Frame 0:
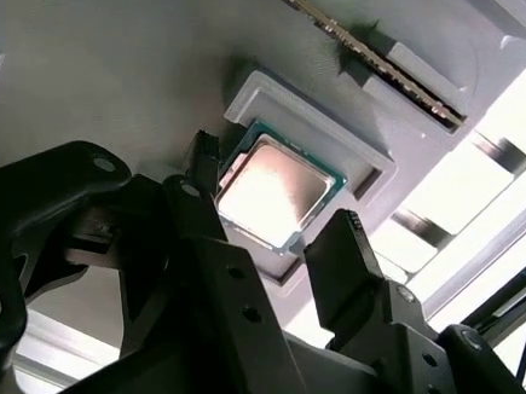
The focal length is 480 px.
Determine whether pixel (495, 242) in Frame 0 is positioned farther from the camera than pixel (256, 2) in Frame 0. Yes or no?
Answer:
Yes.
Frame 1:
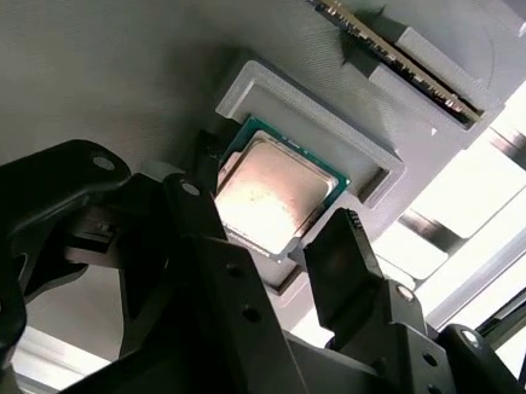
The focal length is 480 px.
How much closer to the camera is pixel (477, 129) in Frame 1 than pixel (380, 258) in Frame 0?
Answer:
70 mm.
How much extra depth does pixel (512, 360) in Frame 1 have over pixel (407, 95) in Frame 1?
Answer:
Approximately 1064 mm.
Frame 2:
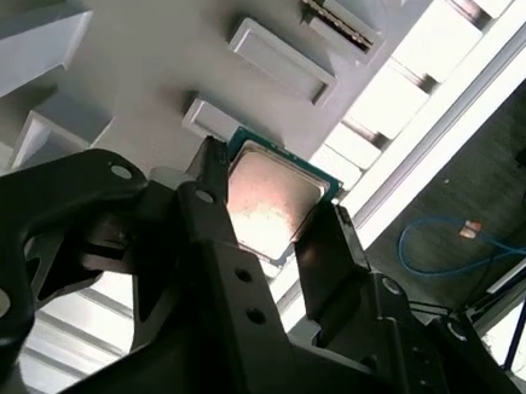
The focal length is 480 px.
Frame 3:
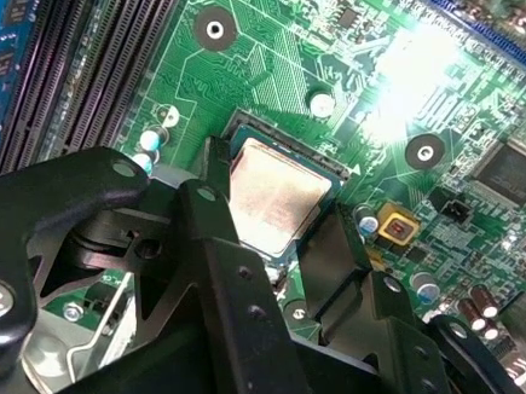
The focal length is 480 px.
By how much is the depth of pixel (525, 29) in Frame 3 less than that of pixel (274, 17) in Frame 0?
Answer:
51 mm.
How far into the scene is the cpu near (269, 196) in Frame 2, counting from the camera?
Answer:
Approximately 153 mm.
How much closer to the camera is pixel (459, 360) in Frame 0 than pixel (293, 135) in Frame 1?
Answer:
39 mm.
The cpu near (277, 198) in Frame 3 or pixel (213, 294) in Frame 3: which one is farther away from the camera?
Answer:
The cpu near (277, 198) in Frame 3.
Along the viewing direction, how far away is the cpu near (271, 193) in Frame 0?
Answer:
Approximately 160 mm.
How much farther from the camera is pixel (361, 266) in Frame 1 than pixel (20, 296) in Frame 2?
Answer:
62 mm.
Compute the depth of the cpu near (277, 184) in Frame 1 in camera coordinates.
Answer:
Approximately 145 mm.
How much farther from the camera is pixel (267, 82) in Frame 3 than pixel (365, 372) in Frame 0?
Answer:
57 mm.
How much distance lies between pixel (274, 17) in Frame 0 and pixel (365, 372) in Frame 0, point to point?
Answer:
Approximately 107 mm.
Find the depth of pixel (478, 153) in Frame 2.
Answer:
Approximately 1203 mm.
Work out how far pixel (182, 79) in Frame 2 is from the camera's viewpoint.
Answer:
Approximately 262 mm.
